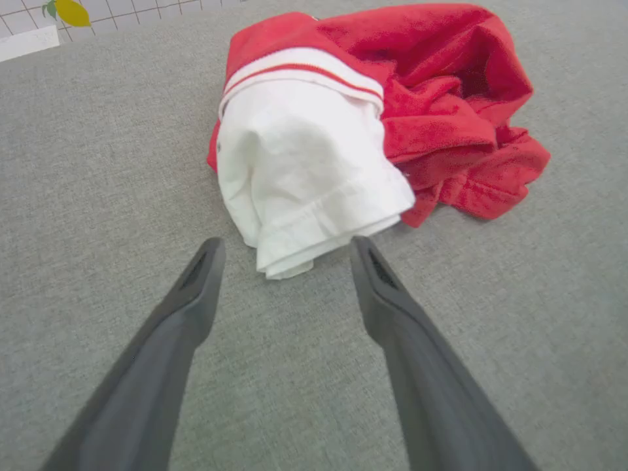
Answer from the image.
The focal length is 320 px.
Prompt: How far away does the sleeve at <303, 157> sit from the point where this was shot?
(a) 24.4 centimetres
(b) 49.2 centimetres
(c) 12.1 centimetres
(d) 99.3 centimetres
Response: (c) 12.1 centimetres

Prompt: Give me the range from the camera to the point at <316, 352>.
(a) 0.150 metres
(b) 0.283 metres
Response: (a) 0.150 metres

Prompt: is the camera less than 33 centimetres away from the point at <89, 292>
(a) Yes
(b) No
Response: (a) Yes

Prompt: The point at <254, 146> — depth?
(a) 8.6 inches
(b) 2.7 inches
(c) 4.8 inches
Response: (c) 4.8 inches

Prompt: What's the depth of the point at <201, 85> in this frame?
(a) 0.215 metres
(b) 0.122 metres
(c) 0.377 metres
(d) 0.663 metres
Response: (a) 0.215 metres

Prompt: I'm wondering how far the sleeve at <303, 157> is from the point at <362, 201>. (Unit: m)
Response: 0.028 metres

